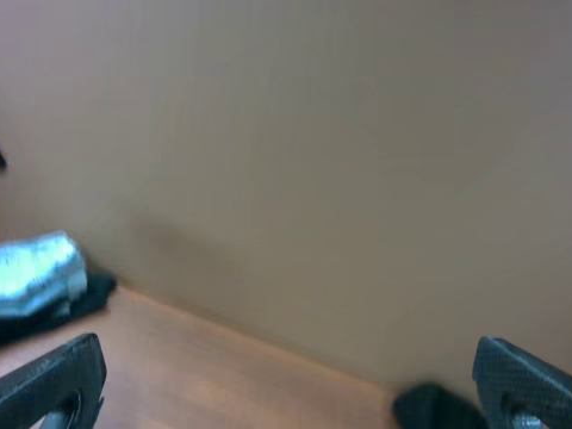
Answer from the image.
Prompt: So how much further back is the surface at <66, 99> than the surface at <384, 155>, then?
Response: around 18.5 centimetres

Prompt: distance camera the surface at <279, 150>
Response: around 59.0 centimetres

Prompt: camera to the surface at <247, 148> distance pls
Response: around 60.9 centimetres

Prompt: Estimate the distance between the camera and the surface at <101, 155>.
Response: around 73.0 centimetres

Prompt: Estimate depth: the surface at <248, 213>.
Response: around 64.9 centimetres

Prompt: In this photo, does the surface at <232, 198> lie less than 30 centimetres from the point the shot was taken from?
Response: no

